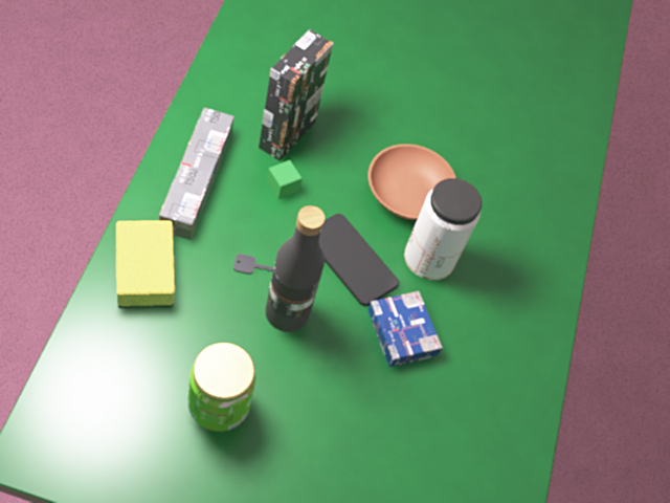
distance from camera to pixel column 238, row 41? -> 1.59 m
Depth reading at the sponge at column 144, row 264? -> 1.30 m
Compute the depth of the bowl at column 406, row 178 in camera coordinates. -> 1.49 m
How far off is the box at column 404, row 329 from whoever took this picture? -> 1.33 m
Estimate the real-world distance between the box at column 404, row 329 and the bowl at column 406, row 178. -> 0.27 m
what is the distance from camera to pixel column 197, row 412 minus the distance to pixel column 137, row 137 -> -1.42 m
